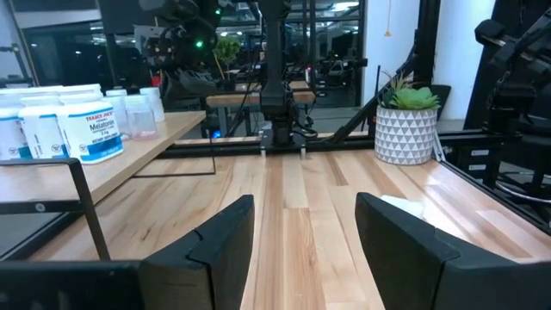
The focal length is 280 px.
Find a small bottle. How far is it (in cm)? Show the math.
Location: (139, 110)
Edges: (128, 119), (153, 115)
Size in the image = sqrt((153 - 128)^2 + (119 - 115)^2) = 25 px
Real size ≈ 3.5 cm
Distance = focal length * real size / size in the image = 280 * 3.5 / 25 = 39.2 cm
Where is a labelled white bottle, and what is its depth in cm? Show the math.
Location: (37, 114)
Edges: (23, 130), (58, 125)
Size in the image = sqrt((58 - 23)^2 + (130 - 125)^2) = 35 px
Real size ≈ 3.5 cm
Distance = focal length * real size / size in the image = 280 * 3.5 / 35 = 28.0 cm
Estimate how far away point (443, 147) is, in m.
0.710
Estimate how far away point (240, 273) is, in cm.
8.5
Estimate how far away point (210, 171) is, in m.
0.665
